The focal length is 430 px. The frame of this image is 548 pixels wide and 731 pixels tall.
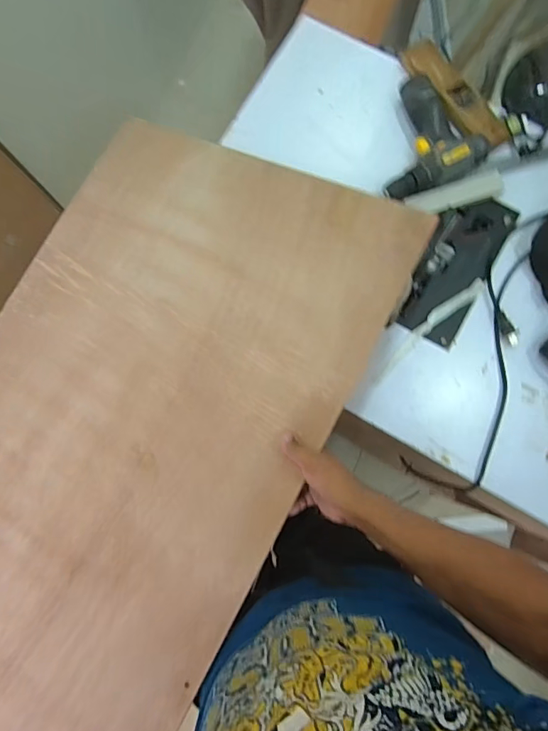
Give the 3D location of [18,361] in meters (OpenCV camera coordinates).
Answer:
(-0.435, -0.007, 0.737)

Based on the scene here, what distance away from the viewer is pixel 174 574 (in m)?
0.585

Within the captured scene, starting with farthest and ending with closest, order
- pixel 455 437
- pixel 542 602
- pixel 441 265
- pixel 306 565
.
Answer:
pixel 441 265 > pixel 455 437 > pixel 306 565 > pixel 542 602

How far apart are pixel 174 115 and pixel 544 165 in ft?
4.961

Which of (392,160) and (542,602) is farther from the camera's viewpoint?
(392,160)

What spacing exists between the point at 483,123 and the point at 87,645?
0.995 m

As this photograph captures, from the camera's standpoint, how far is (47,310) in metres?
0.747

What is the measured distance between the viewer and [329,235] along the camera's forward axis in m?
0.667

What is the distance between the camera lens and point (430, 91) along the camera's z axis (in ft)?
2.380

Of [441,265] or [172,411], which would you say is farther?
[441,265]

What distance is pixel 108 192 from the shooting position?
2.542 feet

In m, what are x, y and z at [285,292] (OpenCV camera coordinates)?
(0.017, -0.111, 0.655)

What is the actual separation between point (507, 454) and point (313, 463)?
33.4cm

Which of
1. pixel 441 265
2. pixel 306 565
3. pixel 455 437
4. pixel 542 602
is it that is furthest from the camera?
pixel 441 265

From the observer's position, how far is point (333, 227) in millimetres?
667

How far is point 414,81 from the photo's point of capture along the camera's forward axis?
752 millimetres

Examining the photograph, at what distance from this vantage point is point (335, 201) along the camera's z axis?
0.672 m

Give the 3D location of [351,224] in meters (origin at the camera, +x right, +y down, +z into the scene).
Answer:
(0.119, -0.215, 0.661)

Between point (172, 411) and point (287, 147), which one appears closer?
point (172, 411)

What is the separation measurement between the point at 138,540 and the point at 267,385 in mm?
285

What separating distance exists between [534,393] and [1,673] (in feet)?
2.903

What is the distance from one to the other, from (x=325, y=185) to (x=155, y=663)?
71.3 centimetres

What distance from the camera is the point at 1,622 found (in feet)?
2.017
